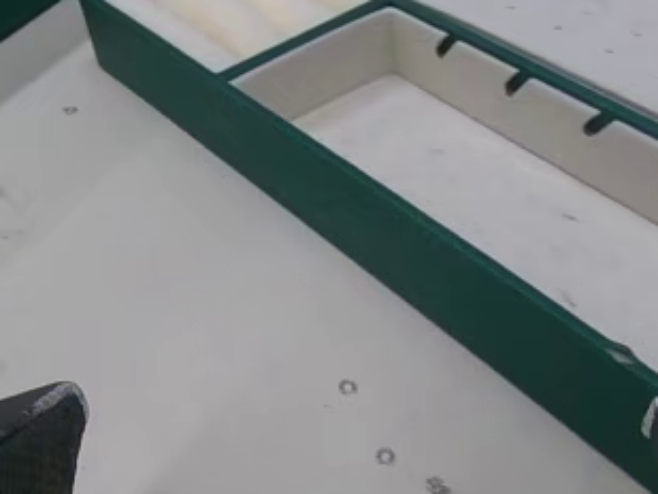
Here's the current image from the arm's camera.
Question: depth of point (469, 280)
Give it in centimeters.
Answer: It's 15.4 centimetres away.

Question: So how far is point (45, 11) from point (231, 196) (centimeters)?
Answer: Looks like 11.9 centimetres.

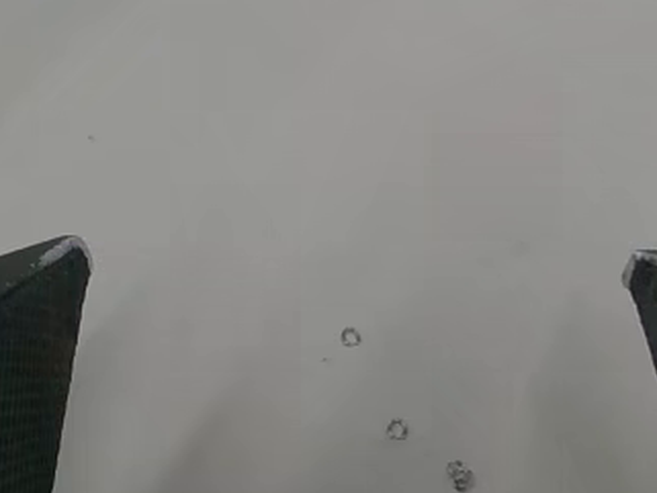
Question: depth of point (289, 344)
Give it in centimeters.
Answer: It's 13.1 centimetres away.

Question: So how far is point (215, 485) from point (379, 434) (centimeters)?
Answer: Looks like 2.5 centimetres.

